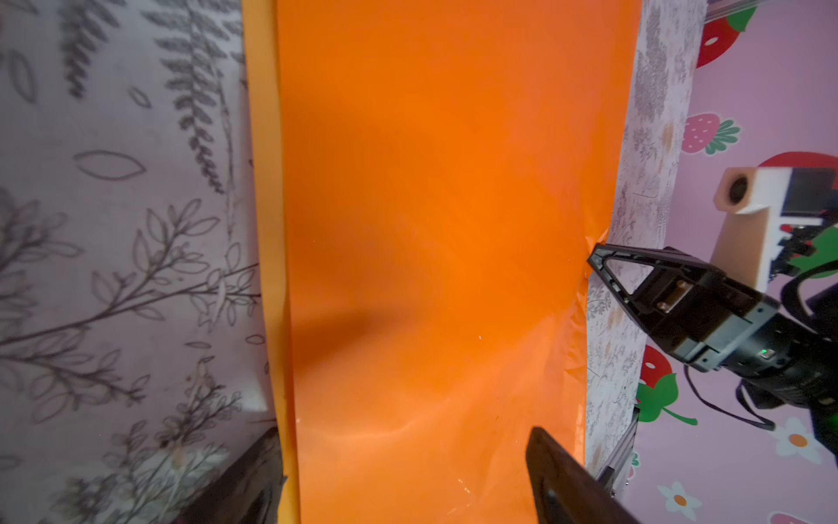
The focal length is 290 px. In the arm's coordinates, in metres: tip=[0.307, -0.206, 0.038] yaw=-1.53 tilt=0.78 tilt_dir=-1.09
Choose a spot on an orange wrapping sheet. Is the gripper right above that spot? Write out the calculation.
Orange wrapping sheet: at (455, 108)
Where the gripper would land: (356, 405)
Offset right in the image ≈ 0.045 m
Offset up in the image ≈ 0.109 m
Image right, in the arm's axes = (cos(yaw), sin(yaw)) = (cos(-1.53), sin(-1.53)) = (0.041, -0.999)
Image up, in the arm's axes = (-sin(yaw), cos(yaw)) = (0.999, 0.041)
Move = offset right * image right + offset up * image up = 0.045 * (0.041, -0.999) + 0.109 * (0.999, 0.041) = (0.111, -0.040) m
Goal = tip + move = (0.307, -0.206) + (0.111, -0.040) = (0.418, -0.246) m
Length of the move = sqrt(0.111^2 + (-0.040)^2) = 0.118 m
Lined up (within 0.02 m)? 0.118 >= 0.02, so no
